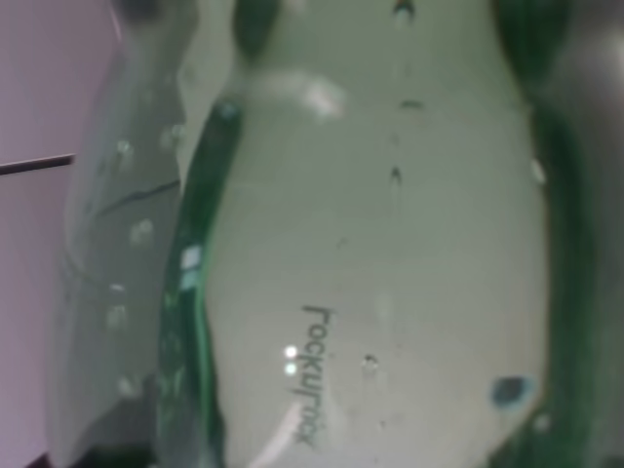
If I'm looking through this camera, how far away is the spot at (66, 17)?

407 mm

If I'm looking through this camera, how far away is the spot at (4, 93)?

395 mm

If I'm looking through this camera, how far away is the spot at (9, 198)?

395 mm

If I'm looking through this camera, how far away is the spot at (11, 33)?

396 mm

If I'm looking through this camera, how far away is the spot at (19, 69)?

400 mm

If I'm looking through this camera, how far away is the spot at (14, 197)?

397 mm

